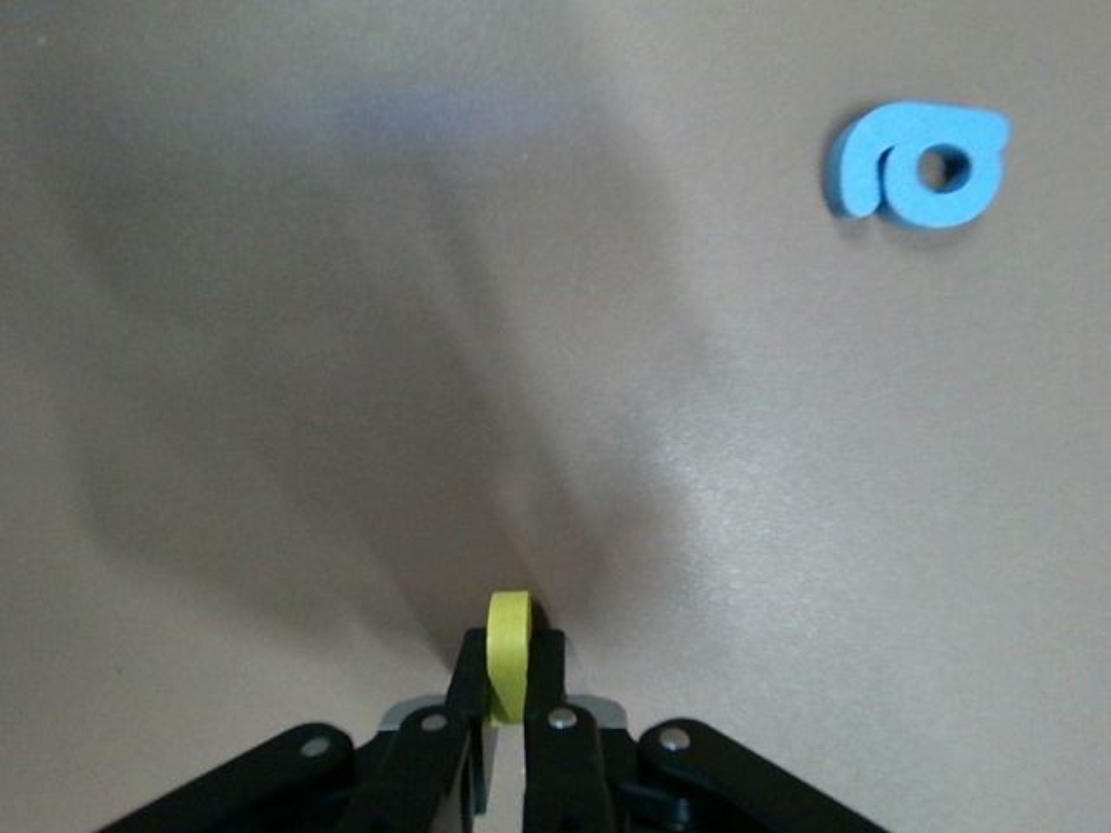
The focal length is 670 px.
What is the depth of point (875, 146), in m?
0.137
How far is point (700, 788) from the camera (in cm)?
9.8
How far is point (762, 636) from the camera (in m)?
0.161
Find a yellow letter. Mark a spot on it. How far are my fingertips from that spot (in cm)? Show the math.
Where the fingertips would meet: at (515, 663), depth ≈ 16.4 cm
Yellow letter: at (509, 670), depth ≈ 14.2 cm
Ahead = object depth − fingertip depth = 14.2 − 16.4 = -2.2 cm
Right of the fingertips ≈ 0.0 cm
Down from the fingertips ≈ -0.6 cm
Straight-line distance = √(ahead² + right² + down²) = √((-2.2)² + 0.0² + (-0.6)²) = 2.3 cm
